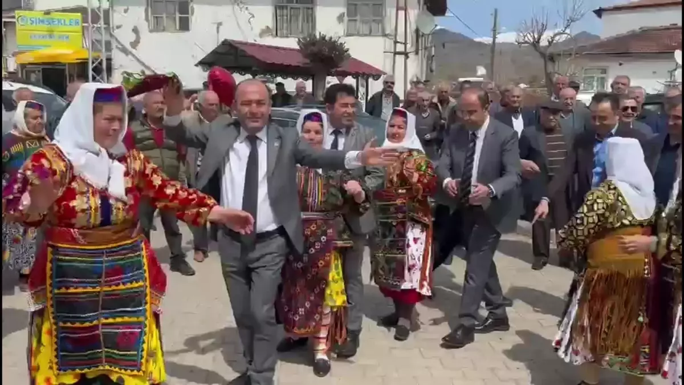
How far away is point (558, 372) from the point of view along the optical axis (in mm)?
4895

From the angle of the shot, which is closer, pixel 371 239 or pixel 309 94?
pixel 371 239

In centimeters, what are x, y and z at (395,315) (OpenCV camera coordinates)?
(43, 99, 575)

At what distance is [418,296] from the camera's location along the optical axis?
5.42m

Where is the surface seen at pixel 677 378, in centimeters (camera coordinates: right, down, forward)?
(172, 95, 366)

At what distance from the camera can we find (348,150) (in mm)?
4824

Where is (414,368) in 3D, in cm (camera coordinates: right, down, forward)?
(50, 121, 493)

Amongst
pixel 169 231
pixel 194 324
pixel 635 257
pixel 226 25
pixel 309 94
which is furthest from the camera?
pixel 226 25

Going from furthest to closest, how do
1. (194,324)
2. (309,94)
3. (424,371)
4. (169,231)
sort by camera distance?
(309,94), (169,231), (194,324), (424,371)

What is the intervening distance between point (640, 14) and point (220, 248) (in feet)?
140

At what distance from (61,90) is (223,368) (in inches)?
780

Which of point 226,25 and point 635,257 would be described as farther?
point 226,25

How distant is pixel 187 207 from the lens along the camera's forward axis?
368 cm

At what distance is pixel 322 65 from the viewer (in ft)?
57.5

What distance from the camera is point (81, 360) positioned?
3361mm

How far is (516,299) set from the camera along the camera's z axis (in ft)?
22.0

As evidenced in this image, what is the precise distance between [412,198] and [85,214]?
2.65 m

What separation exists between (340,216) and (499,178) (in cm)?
116

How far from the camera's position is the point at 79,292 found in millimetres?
3297

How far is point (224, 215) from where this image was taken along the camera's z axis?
3.66 meters

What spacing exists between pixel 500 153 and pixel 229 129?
2026mm

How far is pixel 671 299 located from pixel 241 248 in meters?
2.39

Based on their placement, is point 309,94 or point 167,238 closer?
point 167,238
